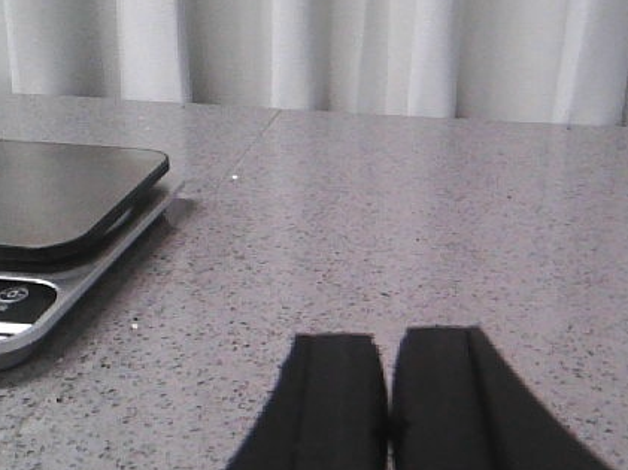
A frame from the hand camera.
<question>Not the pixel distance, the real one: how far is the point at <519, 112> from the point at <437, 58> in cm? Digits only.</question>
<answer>10.1</answer>
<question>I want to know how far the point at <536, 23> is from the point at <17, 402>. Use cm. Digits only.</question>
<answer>57.4</answer>
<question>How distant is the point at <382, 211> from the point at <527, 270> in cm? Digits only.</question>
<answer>11.4</answer>
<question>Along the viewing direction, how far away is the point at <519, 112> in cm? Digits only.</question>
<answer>72.4</answer>
